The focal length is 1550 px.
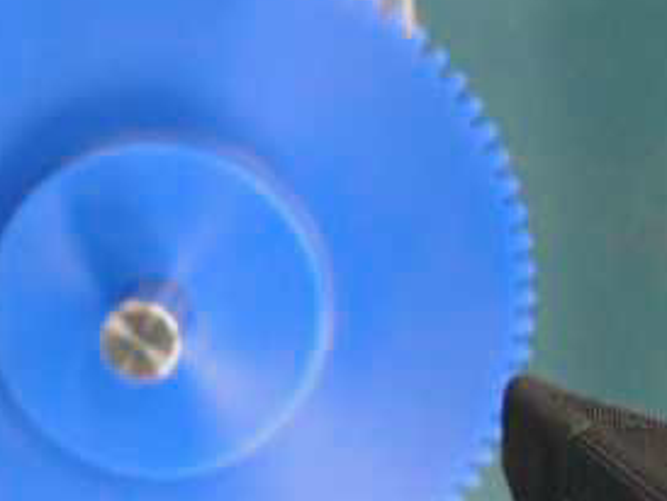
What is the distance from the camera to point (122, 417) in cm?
24.9

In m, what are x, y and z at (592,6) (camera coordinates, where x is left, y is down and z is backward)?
(-0.049, -0.046, -0.300)

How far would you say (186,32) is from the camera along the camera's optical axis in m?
0.25

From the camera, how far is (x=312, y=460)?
26.0 centimetres

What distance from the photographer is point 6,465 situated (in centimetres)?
26.0

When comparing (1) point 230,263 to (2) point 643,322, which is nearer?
(1) point 230,263

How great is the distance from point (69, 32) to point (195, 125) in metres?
0.03

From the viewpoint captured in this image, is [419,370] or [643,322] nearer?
[419,370]

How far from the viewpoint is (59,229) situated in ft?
0.80

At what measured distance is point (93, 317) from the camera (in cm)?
24.5

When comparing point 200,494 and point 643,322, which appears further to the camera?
point 643,322

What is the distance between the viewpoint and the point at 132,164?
0.794 ft

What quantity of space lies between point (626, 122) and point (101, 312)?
0.379 feet

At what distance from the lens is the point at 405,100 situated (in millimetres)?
249

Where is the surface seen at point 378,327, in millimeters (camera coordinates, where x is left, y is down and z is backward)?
(-7, 13, -256)

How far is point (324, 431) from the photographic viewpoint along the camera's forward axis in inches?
10.19

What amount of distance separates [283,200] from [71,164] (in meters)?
0.03

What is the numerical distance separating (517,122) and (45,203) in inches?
4.05

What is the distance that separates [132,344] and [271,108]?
4.6 cm

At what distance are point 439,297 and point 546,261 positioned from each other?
60 mm

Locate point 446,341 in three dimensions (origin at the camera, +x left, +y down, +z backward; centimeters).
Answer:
(-1.9, 1.5, -25.7)
